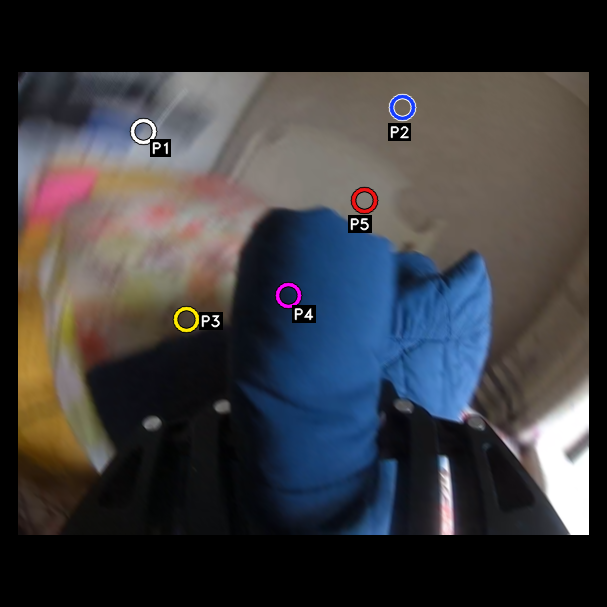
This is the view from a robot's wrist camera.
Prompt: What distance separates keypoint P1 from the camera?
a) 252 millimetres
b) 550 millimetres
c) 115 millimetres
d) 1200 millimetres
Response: d

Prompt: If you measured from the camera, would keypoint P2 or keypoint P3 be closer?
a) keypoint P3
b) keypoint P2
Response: a

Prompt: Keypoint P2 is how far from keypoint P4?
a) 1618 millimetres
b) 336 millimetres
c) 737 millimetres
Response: a

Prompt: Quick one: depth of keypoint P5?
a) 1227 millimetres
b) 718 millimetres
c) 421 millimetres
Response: a

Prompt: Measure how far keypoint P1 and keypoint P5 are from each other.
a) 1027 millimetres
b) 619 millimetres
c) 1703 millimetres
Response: c

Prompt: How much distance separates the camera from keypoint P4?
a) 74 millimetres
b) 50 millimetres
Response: a

